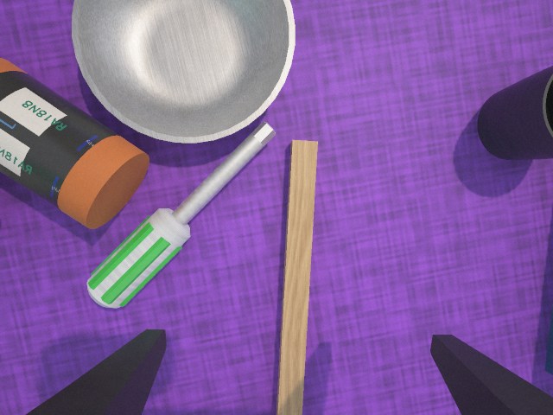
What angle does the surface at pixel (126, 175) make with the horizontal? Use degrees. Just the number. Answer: 90
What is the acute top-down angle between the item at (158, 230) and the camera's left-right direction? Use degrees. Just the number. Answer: 45
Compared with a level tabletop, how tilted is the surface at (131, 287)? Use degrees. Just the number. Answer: 53
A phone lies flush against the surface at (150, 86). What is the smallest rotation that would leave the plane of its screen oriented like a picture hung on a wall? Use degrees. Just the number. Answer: 69
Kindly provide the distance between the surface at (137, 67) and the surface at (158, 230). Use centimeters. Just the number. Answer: 9.0
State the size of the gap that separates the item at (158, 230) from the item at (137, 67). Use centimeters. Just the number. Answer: 0.8
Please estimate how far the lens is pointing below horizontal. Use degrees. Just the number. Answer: 85
